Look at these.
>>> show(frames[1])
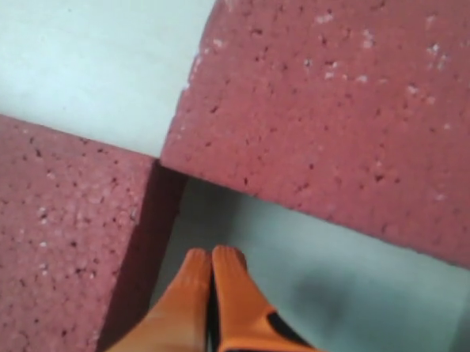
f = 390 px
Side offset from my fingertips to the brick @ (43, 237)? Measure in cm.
Left 5.2 cm
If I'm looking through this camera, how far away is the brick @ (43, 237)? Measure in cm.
12.1 cm
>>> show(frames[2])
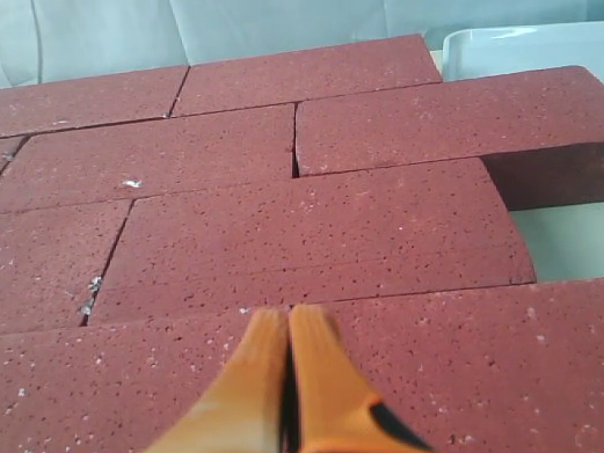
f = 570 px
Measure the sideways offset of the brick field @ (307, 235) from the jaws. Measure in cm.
Right 1.2 cm
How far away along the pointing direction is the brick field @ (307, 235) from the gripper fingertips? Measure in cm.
20.8 cm
